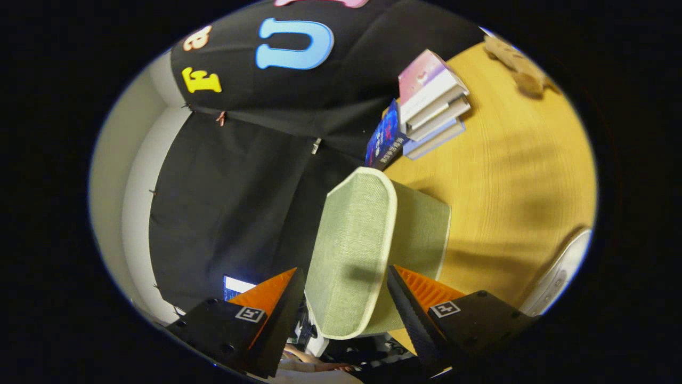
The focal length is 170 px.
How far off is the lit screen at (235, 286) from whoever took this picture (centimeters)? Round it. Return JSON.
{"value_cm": 73}

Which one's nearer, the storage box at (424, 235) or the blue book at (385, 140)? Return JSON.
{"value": "storage box"}

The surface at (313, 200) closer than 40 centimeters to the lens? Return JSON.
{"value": false}

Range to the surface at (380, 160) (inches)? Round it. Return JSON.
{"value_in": 18}

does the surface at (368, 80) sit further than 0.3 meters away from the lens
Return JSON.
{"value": true}

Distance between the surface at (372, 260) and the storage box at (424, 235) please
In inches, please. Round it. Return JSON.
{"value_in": 4}

